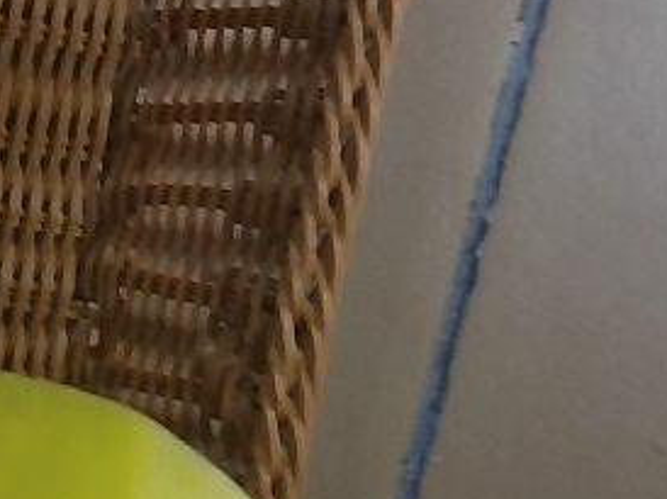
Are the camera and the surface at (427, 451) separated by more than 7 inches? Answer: yes
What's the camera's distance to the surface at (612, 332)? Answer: 15.9 inches
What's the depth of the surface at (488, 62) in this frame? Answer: 14.1 inches
